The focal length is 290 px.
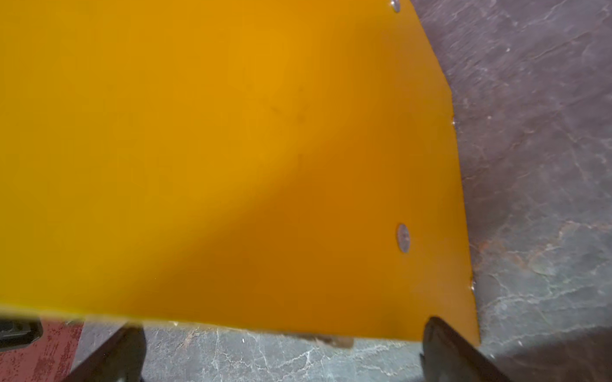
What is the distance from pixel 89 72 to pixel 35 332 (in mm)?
269

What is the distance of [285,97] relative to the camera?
73mm

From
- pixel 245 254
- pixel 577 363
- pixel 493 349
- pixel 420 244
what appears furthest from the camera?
pixel 493 349

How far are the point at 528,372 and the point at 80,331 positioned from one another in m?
0.795

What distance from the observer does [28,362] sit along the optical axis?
1.828 ft

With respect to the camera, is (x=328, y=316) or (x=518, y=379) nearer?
(x=328, y=316)

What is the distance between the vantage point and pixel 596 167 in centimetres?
21.0

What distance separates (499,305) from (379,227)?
0.525 ft

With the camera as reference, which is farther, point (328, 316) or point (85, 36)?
point (328, 316)

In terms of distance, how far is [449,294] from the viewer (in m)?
0.171

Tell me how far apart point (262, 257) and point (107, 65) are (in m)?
0.042

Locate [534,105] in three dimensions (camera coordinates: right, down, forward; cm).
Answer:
(17.5, -6.3, 24.1)

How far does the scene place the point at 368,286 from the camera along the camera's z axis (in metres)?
0.096

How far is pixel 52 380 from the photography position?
0.583 meters

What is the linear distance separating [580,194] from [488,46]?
0.467 feet

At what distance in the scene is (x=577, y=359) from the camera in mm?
189

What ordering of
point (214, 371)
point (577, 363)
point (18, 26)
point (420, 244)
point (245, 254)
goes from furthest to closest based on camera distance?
1. point (214, 371)
2. point (577, 363)
3. point (420, 244)
4. point (245, 254)
5. point (18, 26)

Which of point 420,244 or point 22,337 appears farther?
point 22,337

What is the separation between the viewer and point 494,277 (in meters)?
0.223

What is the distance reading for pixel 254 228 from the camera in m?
0.059

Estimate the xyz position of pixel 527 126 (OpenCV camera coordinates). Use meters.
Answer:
(0.168, -0.047, 0.239)

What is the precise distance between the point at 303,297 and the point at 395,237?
0.061 metres

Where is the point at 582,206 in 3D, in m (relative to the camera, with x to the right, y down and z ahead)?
(0.177, 0.008, 0.208)
